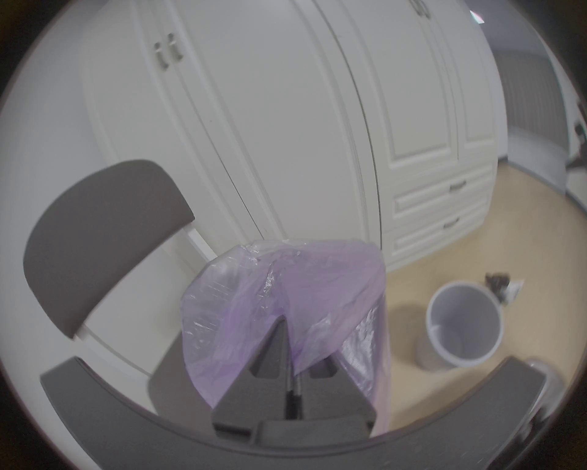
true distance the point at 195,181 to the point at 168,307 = 24.9 inches
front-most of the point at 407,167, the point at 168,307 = the point at 407,167
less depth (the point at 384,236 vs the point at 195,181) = the point at 195,181
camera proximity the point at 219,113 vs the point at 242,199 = the point at 219,113
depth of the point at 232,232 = 19.7 inches
